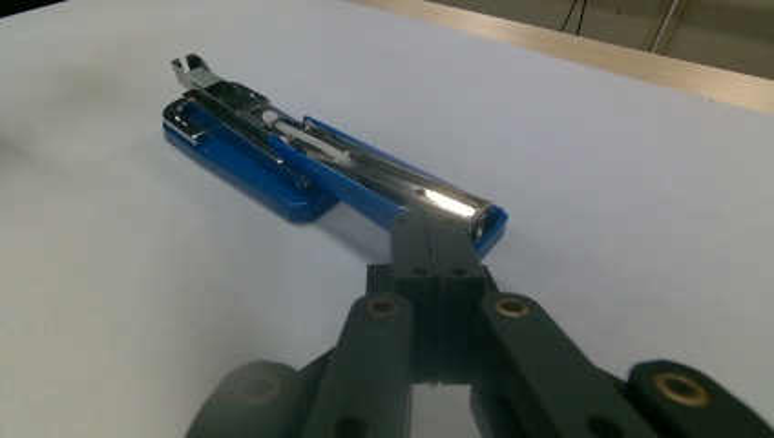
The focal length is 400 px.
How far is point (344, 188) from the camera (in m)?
0.168
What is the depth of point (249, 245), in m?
0.183
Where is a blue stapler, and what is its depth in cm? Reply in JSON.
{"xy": [289, 159], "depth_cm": 18.6}
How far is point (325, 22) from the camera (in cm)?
36.4
